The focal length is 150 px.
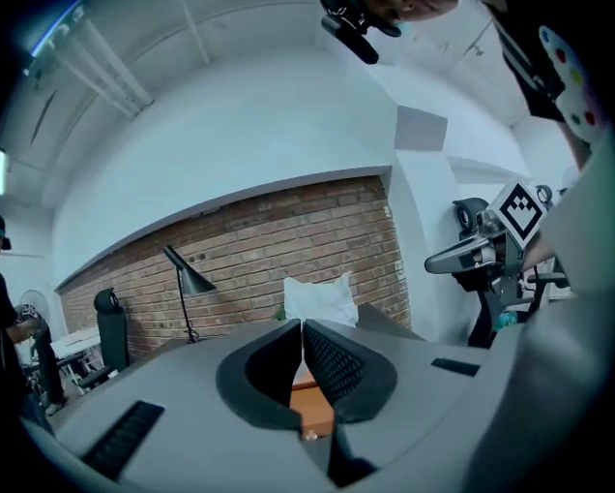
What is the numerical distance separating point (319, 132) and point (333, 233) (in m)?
0.537

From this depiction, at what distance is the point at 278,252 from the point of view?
0.725 m

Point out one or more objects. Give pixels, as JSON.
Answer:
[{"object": "tissue", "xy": [321, 296]}]

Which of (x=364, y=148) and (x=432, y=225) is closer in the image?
(x=432, y=225)

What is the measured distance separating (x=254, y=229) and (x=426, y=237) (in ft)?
2.777

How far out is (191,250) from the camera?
698 mm

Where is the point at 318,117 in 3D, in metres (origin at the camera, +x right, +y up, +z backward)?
(0.062, 0.702, -0.641)

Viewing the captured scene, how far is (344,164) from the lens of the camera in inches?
24.77

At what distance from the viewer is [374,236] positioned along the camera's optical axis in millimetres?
759

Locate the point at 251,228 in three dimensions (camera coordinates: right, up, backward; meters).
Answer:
(-0.289, 0.096, -0.725)

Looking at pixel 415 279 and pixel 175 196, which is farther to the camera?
pixel 415 279

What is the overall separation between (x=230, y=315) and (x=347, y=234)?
2.499 ft

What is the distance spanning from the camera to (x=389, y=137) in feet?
1.940

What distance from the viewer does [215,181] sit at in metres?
0.587

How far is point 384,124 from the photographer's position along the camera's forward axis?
580 mm

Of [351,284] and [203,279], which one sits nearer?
[203,279]

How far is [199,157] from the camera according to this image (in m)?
0.588

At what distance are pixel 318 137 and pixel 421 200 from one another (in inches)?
23.26
